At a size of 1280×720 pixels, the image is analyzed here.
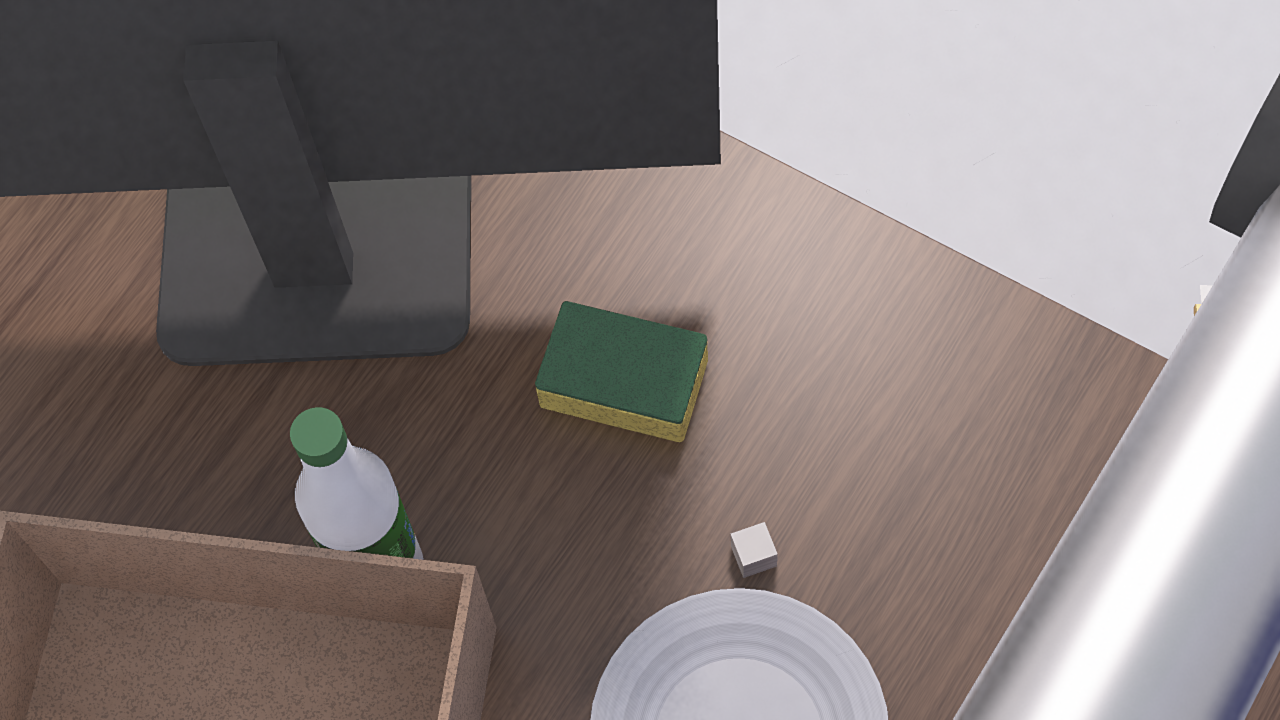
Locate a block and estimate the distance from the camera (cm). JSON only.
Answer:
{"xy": [754, 549], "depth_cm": 140.0}

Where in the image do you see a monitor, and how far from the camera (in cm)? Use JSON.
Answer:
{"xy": [339, 119], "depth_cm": 136.3}

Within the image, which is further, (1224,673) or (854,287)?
(854,287)

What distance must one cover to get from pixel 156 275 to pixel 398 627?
0.325 m

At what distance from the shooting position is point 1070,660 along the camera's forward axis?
695 millimetres

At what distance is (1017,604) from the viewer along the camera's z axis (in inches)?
55.16

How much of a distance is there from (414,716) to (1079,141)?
118.3cm

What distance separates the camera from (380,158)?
4.618 ft

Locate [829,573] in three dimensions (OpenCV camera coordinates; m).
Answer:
(0.125, 0.141, 1.416)

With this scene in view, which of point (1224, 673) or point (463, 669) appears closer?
point (1224, 673)

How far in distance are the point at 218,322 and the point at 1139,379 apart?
0.637 metres

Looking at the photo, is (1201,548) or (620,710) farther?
(620,710)

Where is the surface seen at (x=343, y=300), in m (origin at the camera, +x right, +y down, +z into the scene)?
(-0.208, -0.042, 1.507)

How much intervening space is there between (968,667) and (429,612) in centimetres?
34.9

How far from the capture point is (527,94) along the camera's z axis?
134.2cm

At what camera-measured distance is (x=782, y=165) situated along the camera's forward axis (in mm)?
1548

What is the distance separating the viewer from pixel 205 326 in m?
1.503

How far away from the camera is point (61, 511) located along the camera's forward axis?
4.788ft

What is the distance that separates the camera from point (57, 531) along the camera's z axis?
1.334m
